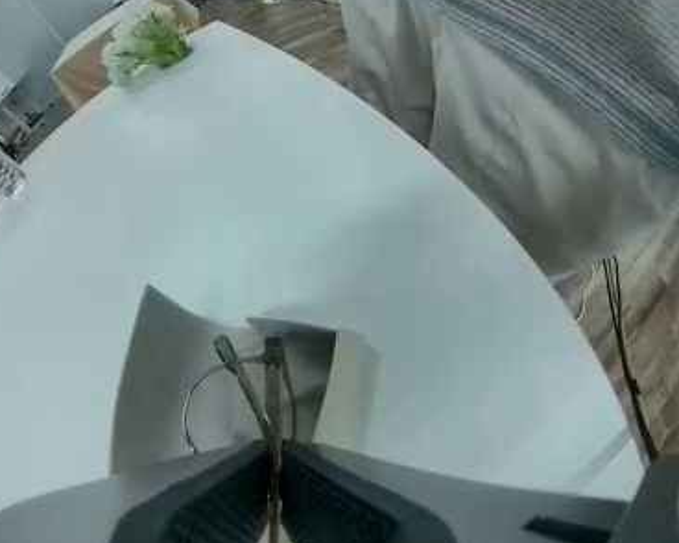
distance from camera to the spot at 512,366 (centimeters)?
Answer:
The camera is 14 cm from the spot at 512,366.
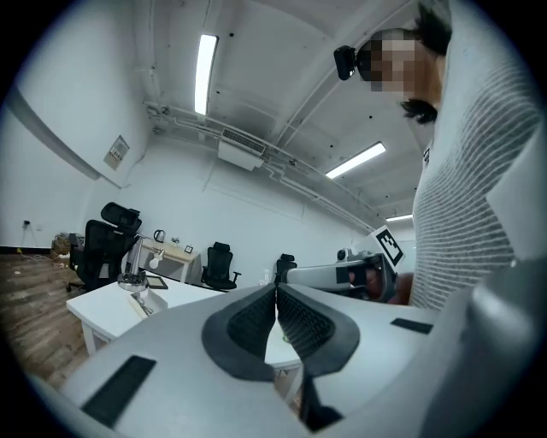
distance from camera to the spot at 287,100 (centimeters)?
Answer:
The camera is 175 cm from the spot at 287,100.
